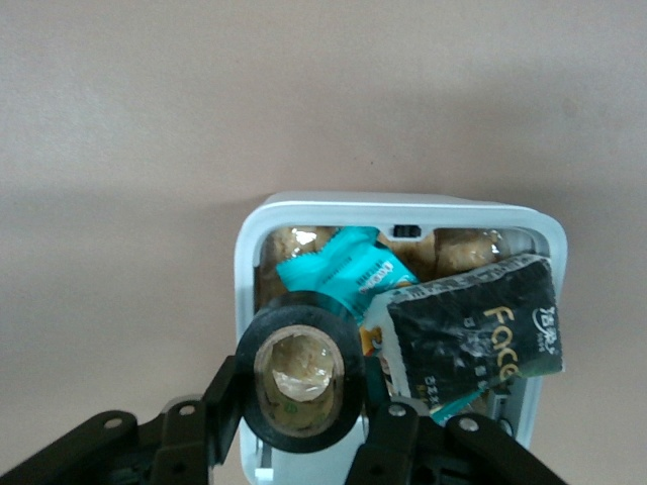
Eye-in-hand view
Pixel (483, 250) has a depth from the camera of 7.0 inches.
The distance between the lens and pixel (497, 153) is 11.2 inches.
The camera depth at pixel (484, 125) is 11.0 inches.
In the real scene, pixel (483, 250) and pixel (484, 125) are separated by 5.6 inches, point to point.
As far as I can tell, pixel (538, 51) is 10.7 inches from the camera.
Between pixel (445, 27) and pixel (356, 465), the more distant from the lens is pixel (445, 27).
From the viewpoint of this photo, pixel (127, 97) is 10.1 inches away.
